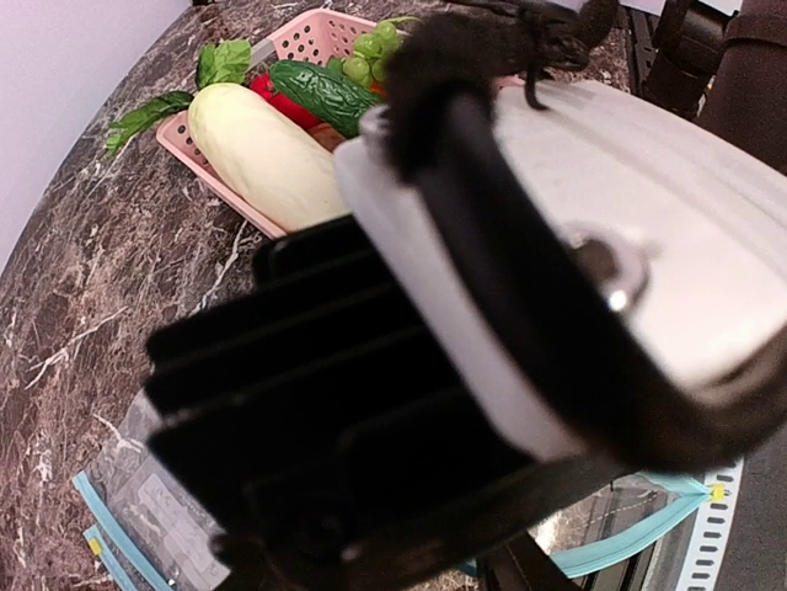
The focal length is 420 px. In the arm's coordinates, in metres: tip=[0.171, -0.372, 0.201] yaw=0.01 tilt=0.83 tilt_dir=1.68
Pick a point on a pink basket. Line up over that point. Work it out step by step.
Pink basket: pixel (321, 33)
Going straight down, the gripper lands at: (423, 486)
Gap right in the picture ≈ -0.077 m
Gap up in the picture ≈ 0.412 m
Picture right, in the arm's axes = (cos(yaw), sin(yaw)) = (cos(0.01), sin(0.01)) = (1.000, 0.010)
Picture up, in the arm's axes = (-sin(yaw), cos(yaw)) = (-0.010, 1.000)
Move = gap right × picture right + gap up × picture up = -0.077 × (1.000, 0.010) + 0.412 × (-0.010, 1.000) = (-0.081, 0.411) m
New position = tip + move = (0.171, -0.372) + (-0.081, 0.411) = (0.090, 0.039) m
Distance to move = √((-0.081)² + 0.411²) = 0.419 m
Lined up before the move (within 0.02 m)? 0.419 ≥ 0.02, so no
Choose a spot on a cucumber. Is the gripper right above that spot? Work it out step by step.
Cucumber: pixel (328, 95)
Going straight down, the gripper lands at: (423, 486)
Gap right in the picture ≈ -0.047 m
Gap up in the picture ≈ 0.242 m
Picture right, in the arm's axes = (cos(yaw), sin(yaw)) = (cos(0.01), sin(0.01)) = (1.000, 0.010)
Picture up, in the arm's axes = (-sin(yaw), cos(yaw)) = (-0.010, 1.000)
Move = gap right × picture right + gap up × picture up = -0.047 × (1.000, 0.010) + 0.242 × (-0.010, 1.000) = (-0.049, 0.242) m
New position = tip + move = (0.171, -0.372) + (-0.049, 0.242) = (0.122, -0.130) m
Distance to move = √((-0.049)² + 0.242²) = 0.247 m
Lined up (within 0.02 m)? 0.247 ≥ 0.02, so no
